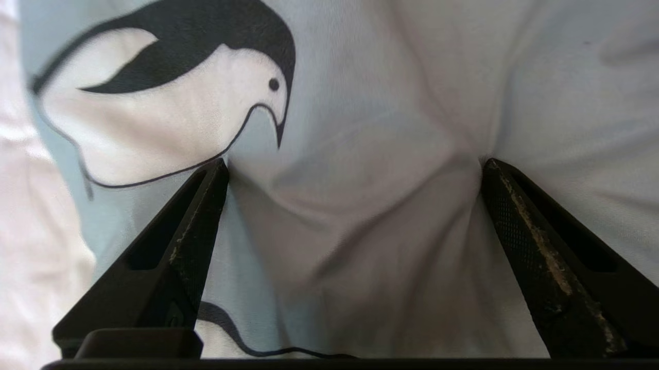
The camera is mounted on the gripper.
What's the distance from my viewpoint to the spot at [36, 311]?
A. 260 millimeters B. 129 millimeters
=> A
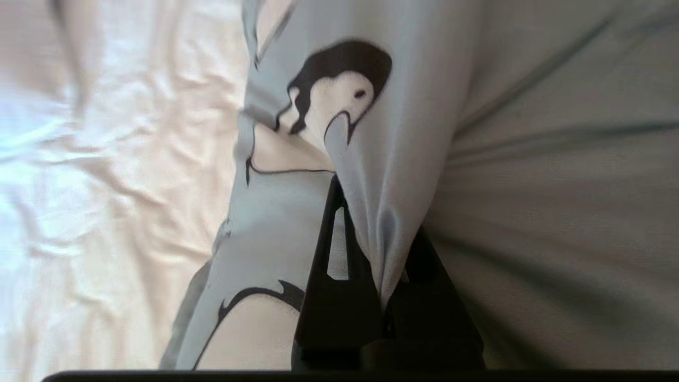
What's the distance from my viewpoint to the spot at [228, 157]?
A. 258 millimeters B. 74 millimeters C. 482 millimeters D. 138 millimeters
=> C
